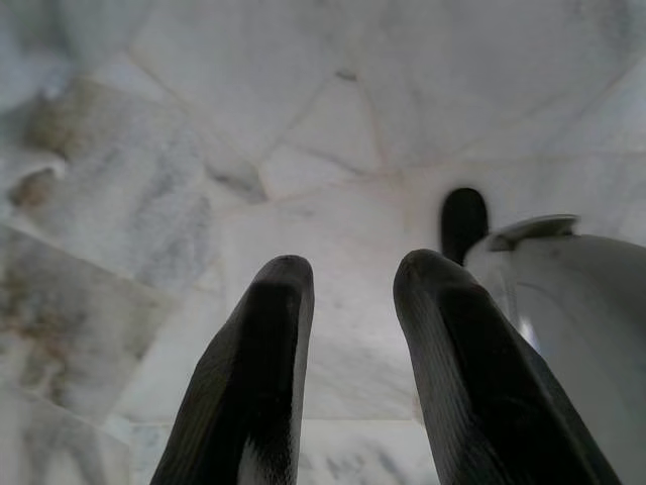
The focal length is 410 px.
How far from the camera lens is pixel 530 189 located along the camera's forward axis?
2.008ft

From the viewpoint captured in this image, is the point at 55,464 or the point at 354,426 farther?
the point at 55,464

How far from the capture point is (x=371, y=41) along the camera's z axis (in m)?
0.623

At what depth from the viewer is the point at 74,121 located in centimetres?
77.1

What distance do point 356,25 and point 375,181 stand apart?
23.7 centimetres

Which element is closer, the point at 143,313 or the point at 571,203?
the point at 571,203

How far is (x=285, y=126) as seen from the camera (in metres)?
0.665

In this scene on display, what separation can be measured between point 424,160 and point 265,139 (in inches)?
10.08

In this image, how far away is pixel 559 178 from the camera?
60.5 centimetres

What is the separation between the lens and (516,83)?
0.598 metres

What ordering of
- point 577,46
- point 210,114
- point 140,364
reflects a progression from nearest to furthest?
1. point 577,46
2. point 210,114
3. point 140,364

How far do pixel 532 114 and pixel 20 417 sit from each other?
1.162 meters

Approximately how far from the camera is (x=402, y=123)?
63.1 centimetres

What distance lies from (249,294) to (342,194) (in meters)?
0.585

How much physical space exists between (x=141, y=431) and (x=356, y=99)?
0.771 metres

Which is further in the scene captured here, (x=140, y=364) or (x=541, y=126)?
(x=140, y=364)

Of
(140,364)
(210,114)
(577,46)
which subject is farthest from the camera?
(140,364)

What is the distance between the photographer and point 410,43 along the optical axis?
614mm

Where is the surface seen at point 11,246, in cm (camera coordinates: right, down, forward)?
(-66.1, 1.0, 85.9)

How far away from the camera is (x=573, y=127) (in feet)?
1.947

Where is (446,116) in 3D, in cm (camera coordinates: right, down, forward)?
(18.0, -18.7, 61.8)

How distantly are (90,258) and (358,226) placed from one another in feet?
1.762

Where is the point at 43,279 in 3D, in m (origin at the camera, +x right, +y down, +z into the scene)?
(-0.587, 0.079, 0.851)
